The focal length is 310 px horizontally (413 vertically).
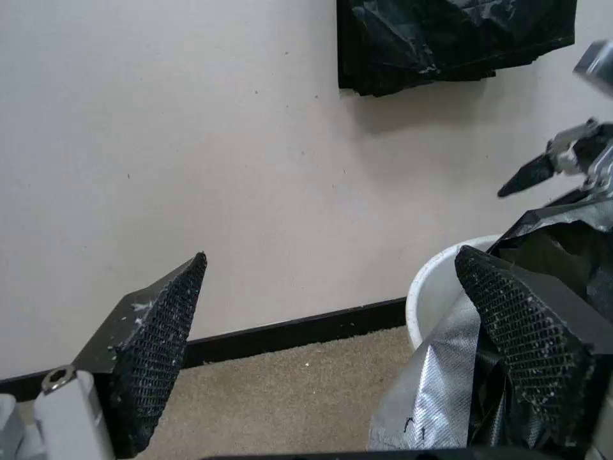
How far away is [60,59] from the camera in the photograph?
528 mm

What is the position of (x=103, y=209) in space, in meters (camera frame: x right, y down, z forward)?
(-0.398, -0.036, 0.606)

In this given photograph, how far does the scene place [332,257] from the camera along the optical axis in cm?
66.1

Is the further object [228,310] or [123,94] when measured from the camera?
[228,310]

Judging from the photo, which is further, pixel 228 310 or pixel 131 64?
pixel 228 310

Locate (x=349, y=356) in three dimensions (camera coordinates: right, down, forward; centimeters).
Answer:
(9.4, 19.8, 66.9)

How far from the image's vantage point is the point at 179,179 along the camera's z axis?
59.7 cm

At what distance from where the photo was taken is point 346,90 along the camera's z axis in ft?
1.849

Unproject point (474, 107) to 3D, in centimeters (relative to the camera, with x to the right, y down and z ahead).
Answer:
(31.8, -17.9, 58.4)

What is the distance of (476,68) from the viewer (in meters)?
0.495

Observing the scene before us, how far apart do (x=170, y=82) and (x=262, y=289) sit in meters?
0.349

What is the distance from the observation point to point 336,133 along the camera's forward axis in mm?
586

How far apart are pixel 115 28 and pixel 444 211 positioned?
66.2cm

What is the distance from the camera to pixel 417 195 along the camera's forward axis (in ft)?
2.070

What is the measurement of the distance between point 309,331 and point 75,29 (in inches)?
24.02

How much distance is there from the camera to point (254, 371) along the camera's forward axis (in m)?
0.681

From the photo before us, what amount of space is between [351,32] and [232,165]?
10.84 inches

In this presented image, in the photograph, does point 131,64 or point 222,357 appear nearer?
point 131,64

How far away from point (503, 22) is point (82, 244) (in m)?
0.811

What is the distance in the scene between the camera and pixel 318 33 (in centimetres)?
53.4

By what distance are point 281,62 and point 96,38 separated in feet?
1.035
